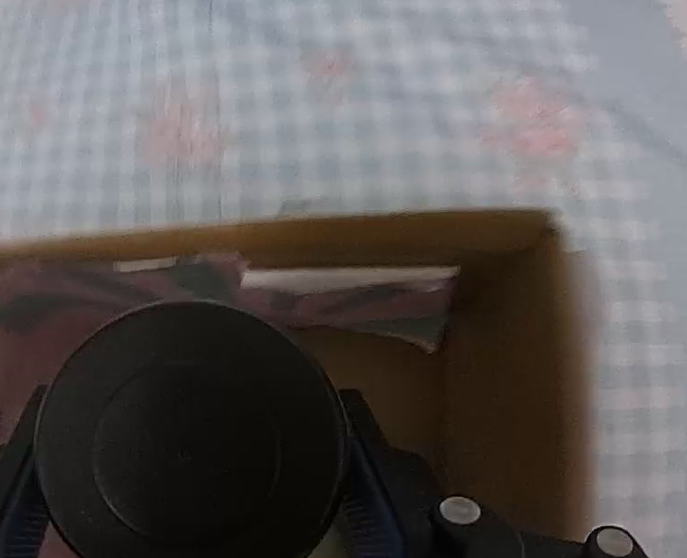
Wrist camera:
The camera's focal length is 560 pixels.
Along the camera's viewing axis, the point at column 43, row 454 is 7.5 cm out.
Weighing the point at column 247, row 260 against the round black container at column 193, row 456 for camera distance, the nearer is the round black container at column 193, row 456.
The range offset of the point at column 674, row 248 beyond the point at column 4, row 320 is 7.2 cm.
The Euclidean distance from the point at column 45, row 367 to the round black container at column 193, row 456 measures 11.9 cm.
Weighing the point at column 621, row 445 against the point at column 45, row 367 for camera distance, the nearer is the point at column 45, row 367.
